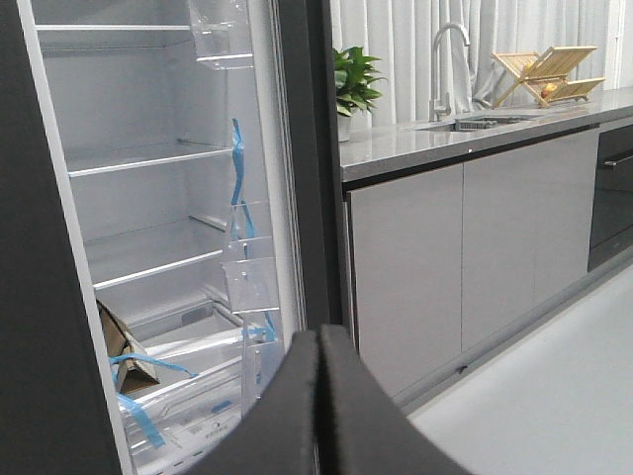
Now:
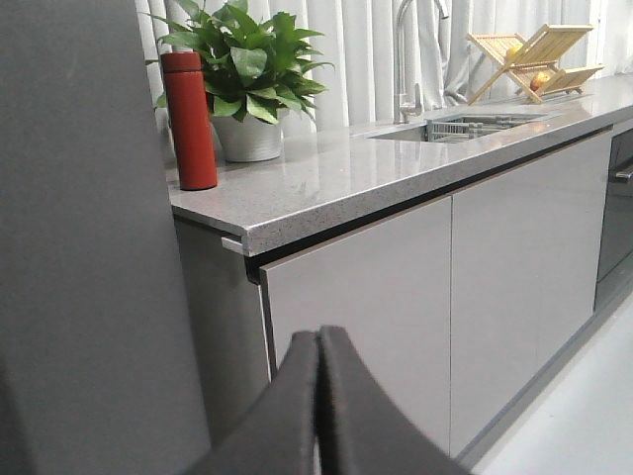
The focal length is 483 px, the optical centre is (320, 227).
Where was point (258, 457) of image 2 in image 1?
on the gripper
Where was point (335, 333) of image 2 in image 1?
on the gripper
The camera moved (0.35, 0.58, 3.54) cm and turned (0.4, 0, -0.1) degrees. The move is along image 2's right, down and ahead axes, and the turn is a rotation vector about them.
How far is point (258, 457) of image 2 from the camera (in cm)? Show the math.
Match in image 1: it moves with the camera, so can't triangulate
Depth by eye ≈ 6.6 cm
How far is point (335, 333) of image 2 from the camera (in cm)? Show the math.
Match in image 1: it moves with the camera, so can't triangulate
Depth by eye ≈ 10.7 cm
